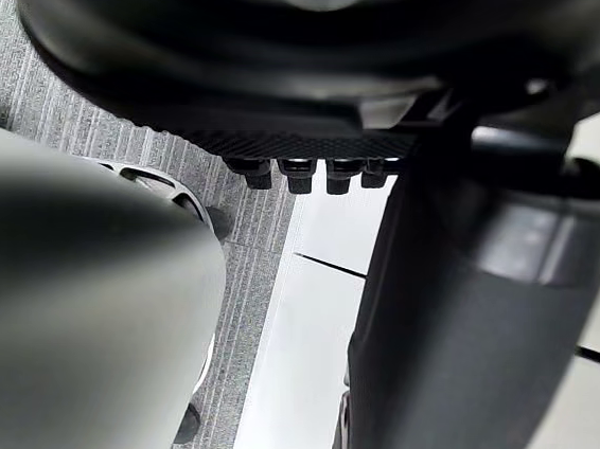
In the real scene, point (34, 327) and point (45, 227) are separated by 0.045m, point to point.
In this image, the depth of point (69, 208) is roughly 0.150m.
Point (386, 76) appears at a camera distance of 0.047m.
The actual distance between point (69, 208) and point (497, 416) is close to 0.173m.
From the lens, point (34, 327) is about 0.105m away.
